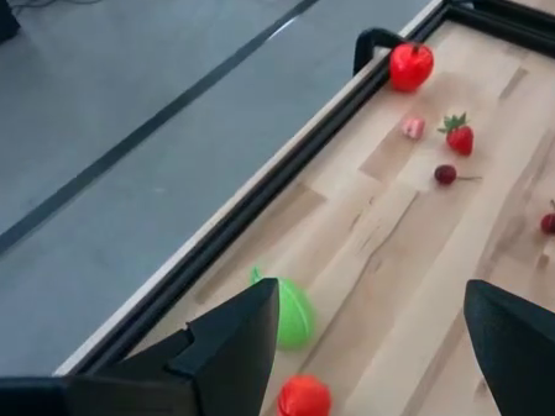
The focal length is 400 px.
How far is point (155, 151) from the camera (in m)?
1.602
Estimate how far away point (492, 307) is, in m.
0.090
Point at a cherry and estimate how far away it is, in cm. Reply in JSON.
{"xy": [551, 224], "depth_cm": 41.2}
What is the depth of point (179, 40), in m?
1.984
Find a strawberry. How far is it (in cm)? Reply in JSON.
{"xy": [459, 131], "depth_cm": 47.2}
